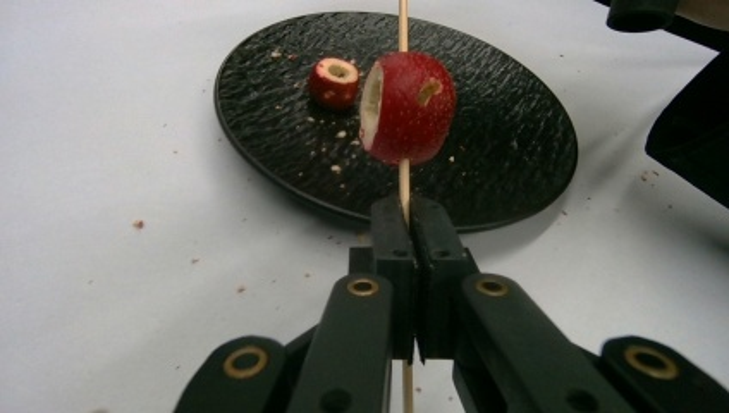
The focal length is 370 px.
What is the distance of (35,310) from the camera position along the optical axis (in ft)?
0.438

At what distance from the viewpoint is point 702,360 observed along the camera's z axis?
0.158m

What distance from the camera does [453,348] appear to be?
0.255ft

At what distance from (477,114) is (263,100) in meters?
0.131

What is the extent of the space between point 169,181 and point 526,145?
193 mm

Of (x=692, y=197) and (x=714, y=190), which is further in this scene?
(x=692, y=197)

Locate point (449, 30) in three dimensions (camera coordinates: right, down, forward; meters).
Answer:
(0.065, -0.136, 0.286)

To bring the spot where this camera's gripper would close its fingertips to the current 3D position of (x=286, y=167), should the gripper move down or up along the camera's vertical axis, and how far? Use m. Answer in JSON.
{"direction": "up", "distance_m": 0.025}

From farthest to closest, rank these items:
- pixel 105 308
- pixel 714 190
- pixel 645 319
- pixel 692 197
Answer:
pixel 692 197 > pixel 714 190 > pixel 645 319 > pixel 105 308

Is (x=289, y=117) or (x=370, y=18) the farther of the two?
(x=370, y=18)

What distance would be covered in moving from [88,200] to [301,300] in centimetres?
10.8

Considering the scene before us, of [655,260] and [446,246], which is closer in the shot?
[446,246]

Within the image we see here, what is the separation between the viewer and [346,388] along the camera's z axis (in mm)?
49

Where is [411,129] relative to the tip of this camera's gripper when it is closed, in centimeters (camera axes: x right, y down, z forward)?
(0.1, -2.5, -3.0)

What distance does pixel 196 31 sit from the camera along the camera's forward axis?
0.274m

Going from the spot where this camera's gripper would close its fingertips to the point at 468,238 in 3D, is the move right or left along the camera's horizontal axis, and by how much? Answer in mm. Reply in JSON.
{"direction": "right", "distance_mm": 41}

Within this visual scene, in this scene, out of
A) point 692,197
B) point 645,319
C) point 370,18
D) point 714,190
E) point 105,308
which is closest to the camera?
point 105,308

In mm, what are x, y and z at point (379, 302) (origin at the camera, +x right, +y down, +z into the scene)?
(3, 17, 67)

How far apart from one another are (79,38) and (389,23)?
215mm

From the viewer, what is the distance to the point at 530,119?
0.231m

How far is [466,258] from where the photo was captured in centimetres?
7.7

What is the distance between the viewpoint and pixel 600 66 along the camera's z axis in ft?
1.102

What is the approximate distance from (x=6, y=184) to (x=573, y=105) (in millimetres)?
347

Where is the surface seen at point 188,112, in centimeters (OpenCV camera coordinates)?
(-10.2, -5.4, 21.5)

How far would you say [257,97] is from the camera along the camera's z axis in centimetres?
20.6

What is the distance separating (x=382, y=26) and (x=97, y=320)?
0.256 meters

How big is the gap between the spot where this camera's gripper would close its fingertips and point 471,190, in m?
0.086
